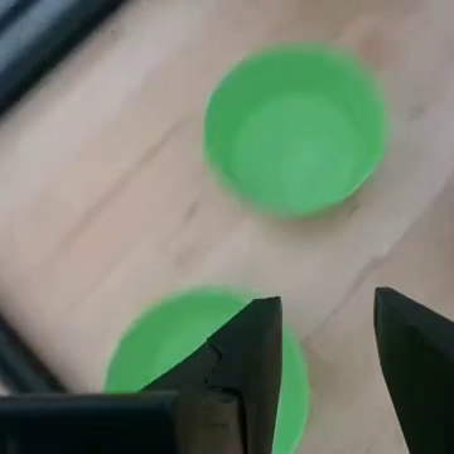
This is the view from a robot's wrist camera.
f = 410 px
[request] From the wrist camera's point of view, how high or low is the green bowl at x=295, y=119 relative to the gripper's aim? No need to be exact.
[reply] 0.03 metres up.
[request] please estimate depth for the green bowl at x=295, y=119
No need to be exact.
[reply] 0.32 metres.
